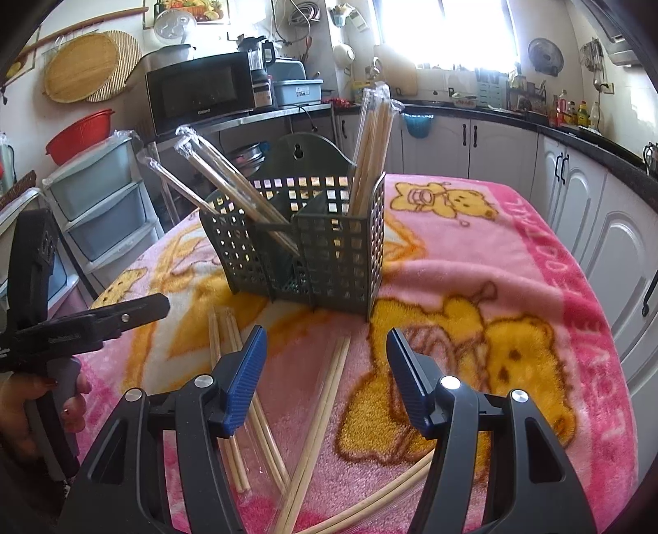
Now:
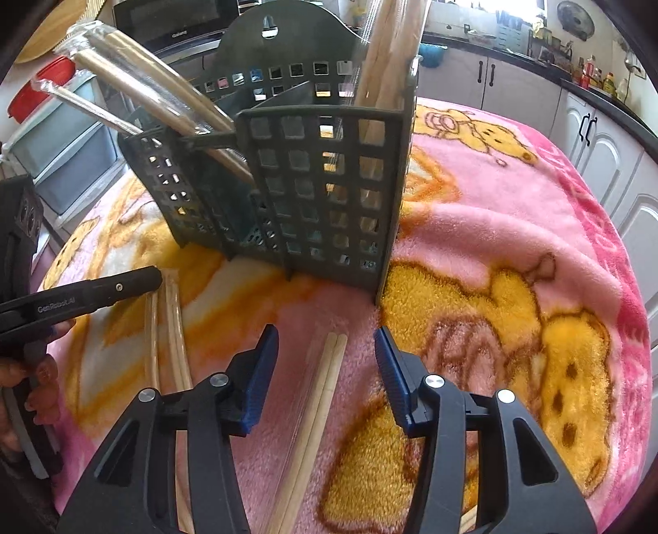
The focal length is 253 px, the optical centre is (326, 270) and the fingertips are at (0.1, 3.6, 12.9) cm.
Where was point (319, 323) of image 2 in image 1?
[332, 335]
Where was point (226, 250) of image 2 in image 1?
[271, 294]
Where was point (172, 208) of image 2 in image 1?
[233, 266]
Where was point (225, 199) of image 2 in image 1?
[273, 260]
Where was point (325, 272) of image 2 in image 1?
[336, 306]
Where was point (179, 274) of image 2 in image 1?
[235, 310]
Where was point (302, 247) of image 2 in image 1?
[322, 289]
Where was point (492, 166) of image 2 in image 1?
[455, 228]
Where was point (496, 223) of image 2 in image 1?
[448, 268]
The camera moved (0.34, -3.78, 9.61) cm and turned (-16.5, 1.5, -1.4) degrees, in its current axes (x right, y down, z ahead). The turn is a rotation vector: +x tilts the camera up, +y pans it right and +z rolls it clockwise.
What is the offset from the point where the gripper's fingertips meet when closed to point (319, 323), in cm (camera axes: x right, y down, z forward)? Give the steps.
In image 1: (332, 335)
Lens distortion: small
Corrected for the turn = (332, 335) rotated by (16.5, -1.5, 1.4) degrees = (325, 261)
Disparity in y = 261 - 323 = -62 px
Pixels from centre = 261 - 270 = -9 px
Depth = (focal length * move down - pixels from centre * move ahead) / disparity = (253 * (-3.78) - (-9) * 9.61) / (-62) = (-956.34 - (-86.49)) / (-62) = -869.85 / (-62) = 14.0 cm
Right of the camera = (x - centre x) * depth / focal length = (319 - 326) * 14.0 / 253 = -0.4 cm
Down from the camera = (y - centre y) * depth / focal length = (323 - 270) * 14.0 / 253 = 2.9 cm
From the fingertips = (right, down, depth) - fingertips = (-0.4, 2.9, 14.0) - (0.1, 3.6, 12.9) = (-0.5, -0.7, 1.1) cm
Between the fingers? maybe
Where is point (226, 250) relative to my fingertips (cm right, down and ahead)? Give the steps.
In image 1: (271, 294)
Lens distortion: too large to triangulate
Depth by eye: about 16.8 cm
Right of the camera: about -7.0 cm
Down from the camera: about -1.4 cm
From the fingertips = (right, down, depth) - fingertips = (-7.0, -1.4, 16.8) - (0.1, 3.6, 12.9) = (-7.1, -5.0, 3.9) cm
Between the fingers? no
